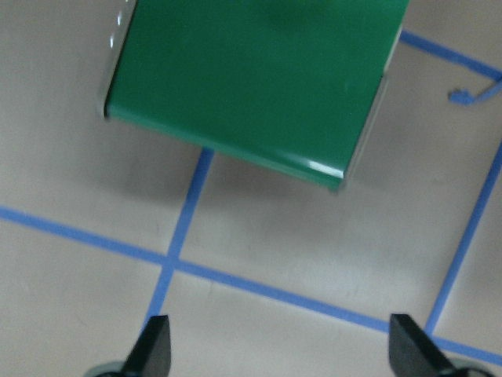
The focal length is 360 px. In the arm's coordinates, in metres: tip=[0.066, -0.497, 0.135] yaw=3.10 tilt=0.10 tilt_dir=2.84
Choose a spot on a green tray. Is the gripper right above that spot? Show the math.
Green tray: pixel (269, 82)
Going straight down, the gripper lands at: (252, 238)
Offset right in the image ≈ 0.005 m
Offset up in the image ≈ 0.113 m
Image right, in the arm's axes = (cos(yaw), sin(yaw)) = (cos(3.10), sin(3.10)) = (-0.999, 0.042)
Image up, in the arm's axes = (-sin(yaw), cos(yaw)) = (-0.042, -0.999)
Move = offset right × image right + offset up × image up = 0.005 × (-0.999, 0.042) + 0.113 × (-0.042, -0.999) = (-0.010, -0.113) m
New position = tip + move = (0.066, -0.497) + (-0.010, -0.113) = (0.056, -0.610) m
Length of the move = √((-0.010)² + (-0.113)²) = 0.113 m
Lined up (within 0.02 m)? 0.113 ≥ 0.02, so no
